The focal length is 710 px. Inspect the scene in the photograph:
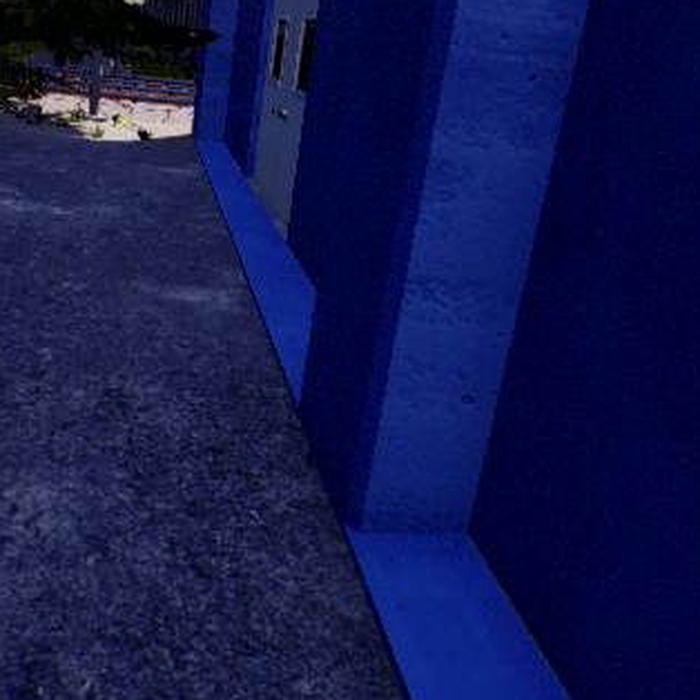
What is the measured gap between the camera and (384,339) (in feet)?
8.96

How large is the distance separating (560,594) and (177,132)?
11.6 metres

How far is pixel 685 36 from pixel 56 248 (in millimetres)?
4896

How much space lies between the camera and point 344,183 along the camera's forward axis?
318 centimetres

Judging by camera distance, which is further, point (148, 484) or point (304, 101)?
point (304, 101)

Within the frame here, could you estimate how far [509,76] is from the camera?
2391mm

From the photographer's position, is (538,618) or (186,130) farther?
(186,130)

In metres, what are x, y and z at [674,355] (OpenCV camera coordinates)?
(0.83, -0.01, 2.07)

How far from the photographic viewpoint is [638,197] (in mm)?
2173

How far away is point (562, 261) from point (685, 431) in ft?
2.29

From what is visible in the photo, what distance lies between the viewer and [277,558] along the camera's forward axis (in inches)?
113

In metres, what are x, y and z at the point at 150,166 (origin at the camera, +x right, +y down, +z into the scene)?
(-2.74, -2.54, 9.24)

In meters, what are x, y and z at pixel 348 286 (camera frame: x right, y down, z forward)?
(-0.02, -0.29, 3.08)

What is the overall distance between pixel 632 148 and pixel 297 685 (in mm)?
1902

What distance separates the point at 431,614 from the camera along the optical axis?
2.74 m

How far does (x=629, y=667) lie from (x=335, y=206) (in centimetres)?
199

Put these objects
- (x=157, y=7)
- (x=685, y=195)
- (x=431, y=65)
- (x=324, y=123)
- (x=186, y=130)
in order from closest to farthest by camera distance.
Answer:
(x=685, y=195) → (x=431, y=65) → (x=324, y=123) → (x=186, y=130) → (x=157, y=7)

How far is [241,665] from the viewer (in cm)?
241

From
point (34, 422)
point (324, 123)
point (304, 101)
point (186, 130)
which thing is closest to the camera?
point (34, 422)

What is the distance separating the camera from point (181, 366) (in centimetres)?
411

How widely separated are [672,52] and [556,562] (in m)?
1.61

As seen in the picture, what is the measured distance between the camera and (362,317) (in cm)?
291

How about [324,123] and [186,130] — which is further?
[186,130]
